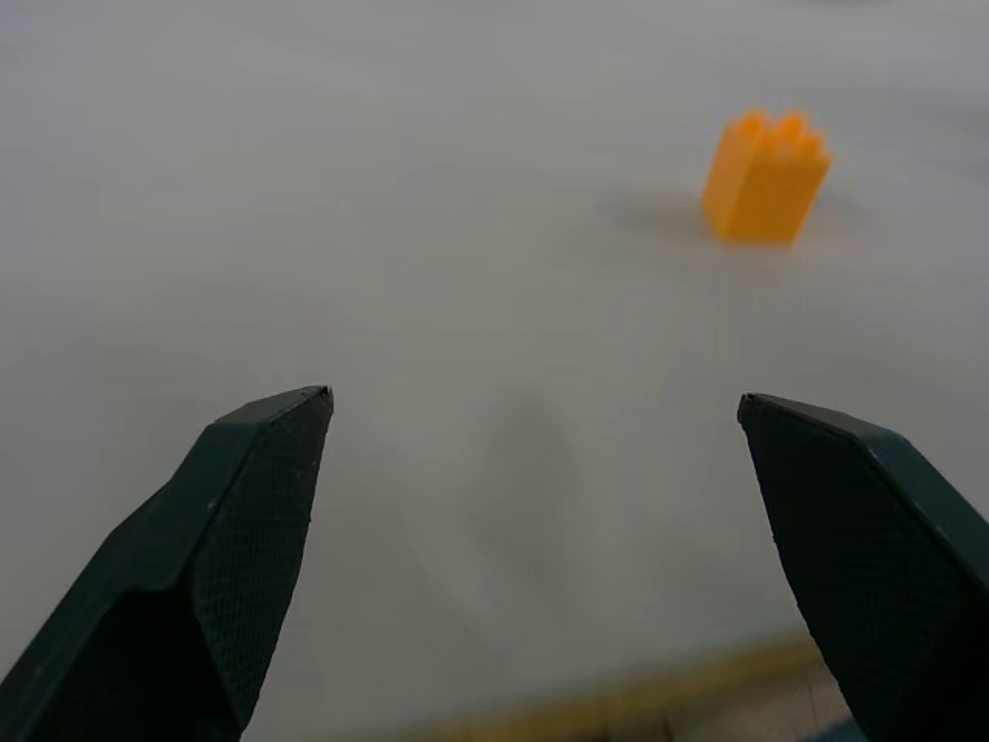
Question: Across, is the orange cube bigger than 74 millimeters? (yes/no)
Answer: no

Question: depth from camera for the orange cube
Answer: 222 millimeters

